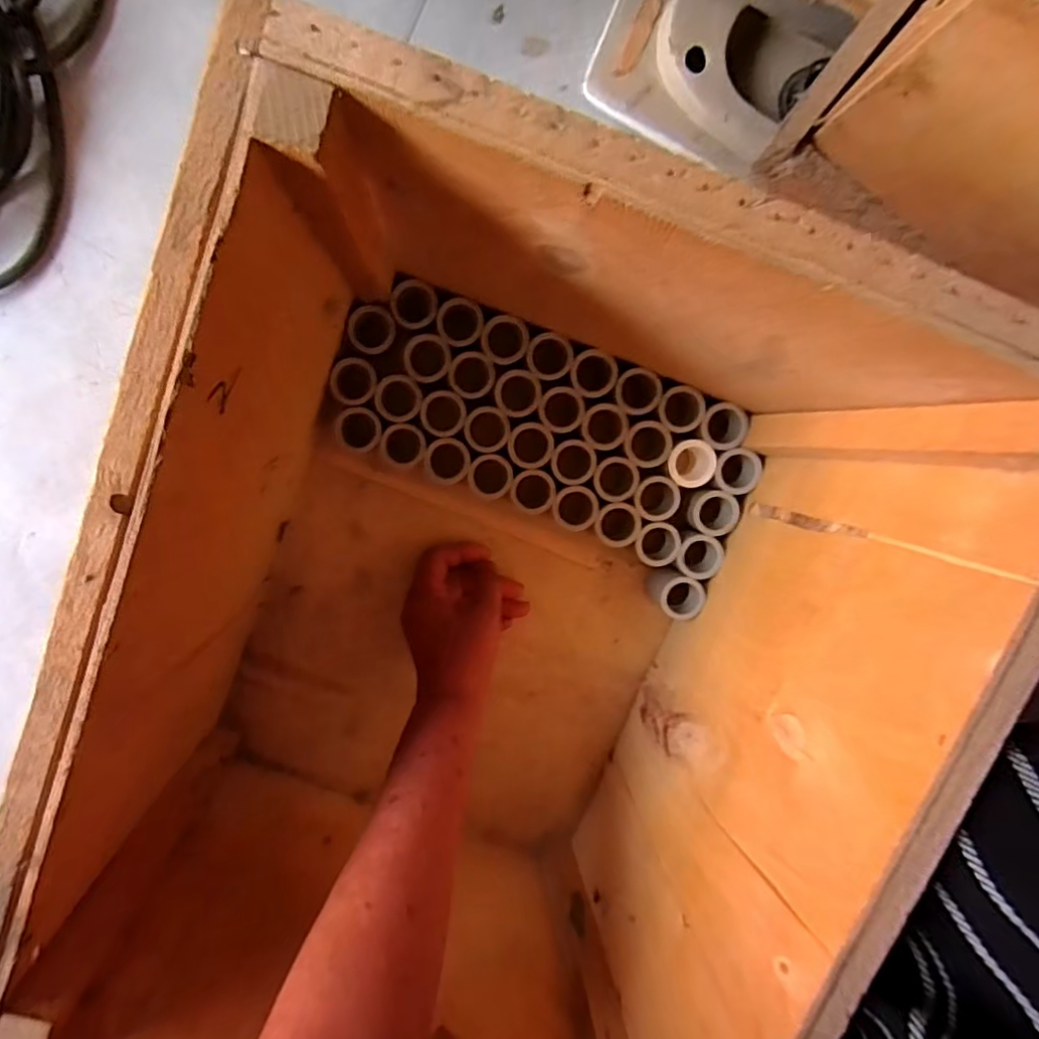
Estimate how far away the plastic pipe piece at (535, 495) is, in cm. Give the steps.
Edges: (510, 492), (556, 492)
Physical span ≈ 3.3 cm
Span in the image = 556 - 510 = 46 px
Focal length ≈ 590 px
Depth = focal length × physical span / span in the image = 590 × 3.3 / 46 = 42.3 cm
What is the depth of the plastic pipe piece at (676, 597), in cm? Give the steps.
Edges: (647, 591), (707, 591)
Physical span ≈ 4.5 cm
Span in the image = 707 - 647 = 60 px
Depth = focal length × physical span / span in the image = 590 × 4.5 / 60 = 44.2 cm
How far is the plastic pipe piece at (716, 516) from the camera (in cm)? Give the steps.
Edges: (686, 513), (740, 513)
Physical span ≈ 3.9 cm
Span in the image = 740 - 686 = 54 px
Depth = focal length × physical span / span in the image = 590 × 3.9 / 54 = 42.6 cm
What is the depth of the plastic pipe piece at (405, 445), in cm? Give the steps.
Edges: (378, 444), (426, 444)
Physical span ≈ 3.4 cm
Span in the image = 426 - 378 = 48 px
Depth = focal length × physical span / span in the image = 590 × 3.4 / 48 = 41.8 cm
